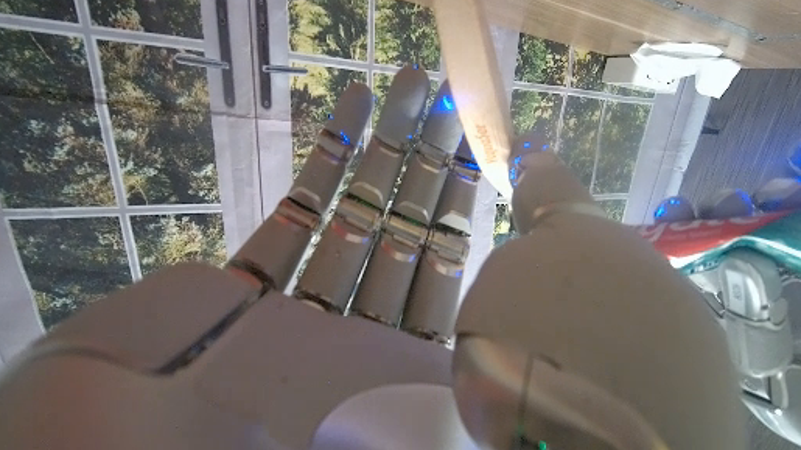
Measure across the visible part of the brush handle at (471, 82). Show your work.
Real size ≈ 1.5 cm
Endpoints: (452, 87), (501, 75)
Size in pixels = √((501 − 452)² + (87 − 75)²) = 50 px
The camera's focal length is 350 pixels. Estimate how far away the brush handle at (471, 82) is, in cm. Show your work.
Distance from the camera = focal length × real size / size in pixels = 350 × 1.5 / 50 = 10.5 cm
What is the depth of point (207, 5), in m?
0.420
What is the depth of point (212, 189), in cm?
49.1
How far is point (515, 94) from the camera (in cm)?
62.1
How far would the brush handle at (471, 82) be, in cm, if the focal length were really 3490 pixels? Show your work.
Distance from the camera = focal length × real size / size in pixels = 3490 × 1.5 / 50 = 104.7 cm
